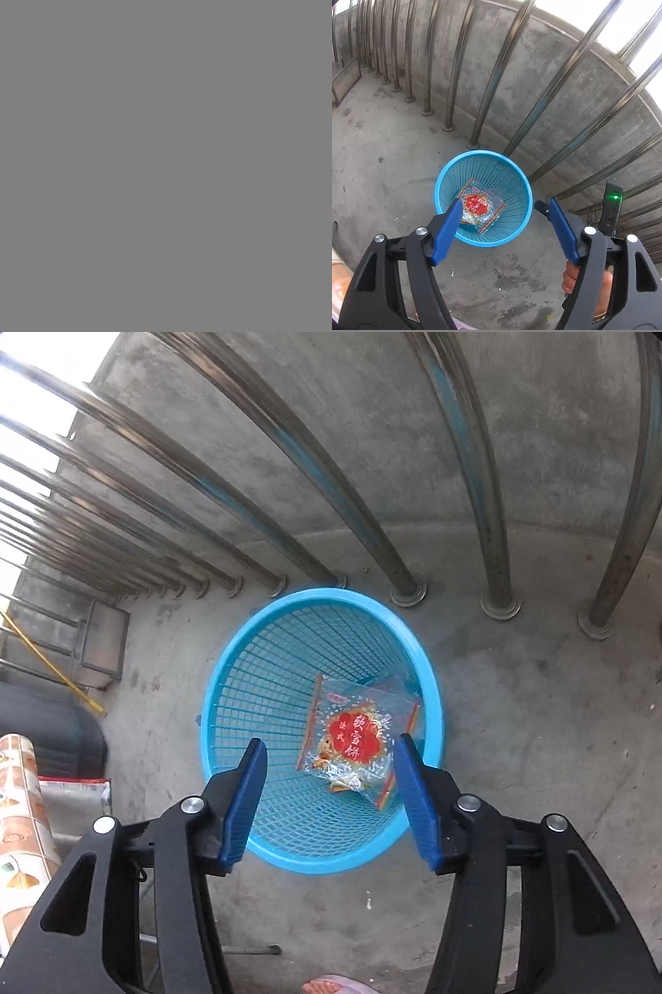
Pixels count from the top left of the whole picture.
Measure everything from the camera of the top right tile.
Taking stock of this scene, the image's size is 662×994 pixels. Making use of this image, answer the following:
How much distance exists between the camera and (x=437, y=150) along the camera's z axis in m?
0.632

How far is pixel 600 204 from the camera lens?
20.66 inches

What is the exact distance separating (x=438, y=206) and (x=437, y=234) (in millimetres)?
276

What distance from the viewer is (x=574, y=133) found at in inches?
21.14

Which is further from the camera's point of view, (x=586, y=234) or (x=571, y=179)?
(x=571, y=179)

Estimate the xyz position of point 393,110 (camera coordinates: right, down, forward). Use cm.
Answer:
(-53.8, -27.3, 64.3)

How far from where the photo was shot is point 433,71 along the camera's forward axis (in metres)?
0.647

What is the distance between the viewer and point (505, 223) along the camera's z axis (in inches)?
17.19

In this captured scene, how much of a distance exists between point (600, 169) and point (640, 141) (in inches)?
9.00

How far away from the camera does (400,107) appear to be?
0.663 meters

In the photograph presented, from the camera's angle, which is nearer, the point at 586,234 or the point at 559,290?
the point at 586,234

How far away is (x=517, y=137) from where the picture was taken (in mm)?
508

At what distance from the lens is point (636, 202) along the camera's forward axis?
54.9 cm

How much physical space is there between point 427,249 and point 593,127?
0.420m

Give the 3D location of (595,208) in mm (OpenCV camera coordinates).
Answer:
(415, 187, 548)

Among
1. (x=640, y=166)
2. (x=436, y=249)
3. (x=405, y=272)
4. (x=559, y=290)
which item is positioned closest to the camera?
(x=436, y=249)

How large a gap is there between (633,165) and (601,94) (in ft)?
1.070
